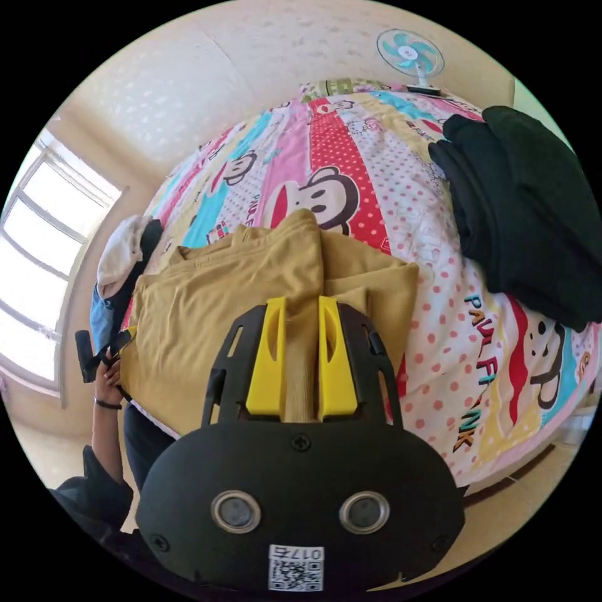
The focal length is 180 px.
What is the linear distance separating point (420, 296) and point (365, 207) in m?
0.159

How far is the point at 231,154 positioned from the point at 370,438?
2.936 ft

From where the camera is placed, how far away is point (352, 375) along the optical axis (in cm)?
7.1

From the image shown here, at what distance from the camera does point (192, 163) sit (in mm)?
834

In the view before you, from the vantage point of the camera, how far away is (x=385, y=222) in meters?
0.210

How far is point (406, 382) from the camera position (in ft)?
0.438

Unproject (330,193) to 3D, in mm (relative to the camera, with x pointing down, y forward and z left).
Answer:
(-197, 266, -51)

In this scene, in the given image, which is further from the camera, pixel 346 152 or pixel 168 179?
pixel 168 179

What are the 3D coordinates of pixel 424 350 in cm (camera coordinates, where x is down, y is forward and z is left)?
(4.0, 13.7, -11.6)

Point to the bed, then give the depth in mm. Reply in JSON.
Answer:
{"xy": [439, 351], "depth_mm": 131}

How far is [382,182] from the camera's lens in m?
0.233

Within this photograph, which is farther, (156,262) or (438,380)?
(156,262)

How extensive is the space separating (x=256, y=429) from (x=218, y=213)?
48.2 centimetres

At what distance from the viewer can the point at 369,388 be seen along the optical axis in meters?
0.065

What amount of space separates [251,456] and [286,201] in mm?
362

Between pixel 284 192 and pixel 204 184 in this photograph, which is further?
pixel 204 184

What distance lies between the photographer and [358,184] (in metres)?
0.250

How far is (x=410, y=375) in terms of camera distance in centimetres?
13.4
